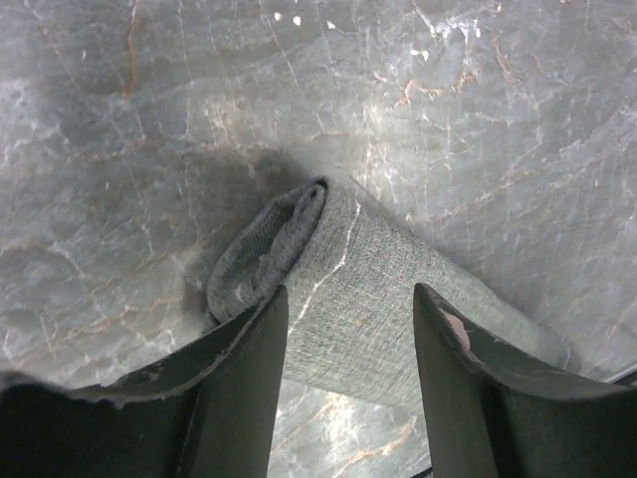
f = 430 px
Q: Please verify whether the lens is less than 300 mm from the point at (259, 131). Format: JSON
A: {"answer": true}
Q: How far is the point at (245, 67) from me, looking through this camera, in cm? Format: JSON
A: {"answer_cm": 15}
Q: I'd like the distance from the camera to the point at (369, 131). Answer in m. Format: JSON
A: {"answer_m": 0.18}
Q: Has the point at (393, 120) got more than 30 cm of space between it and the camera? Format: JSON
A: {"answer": false}
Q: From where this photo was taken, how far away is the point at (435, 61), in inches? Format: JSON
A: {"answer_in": 7}
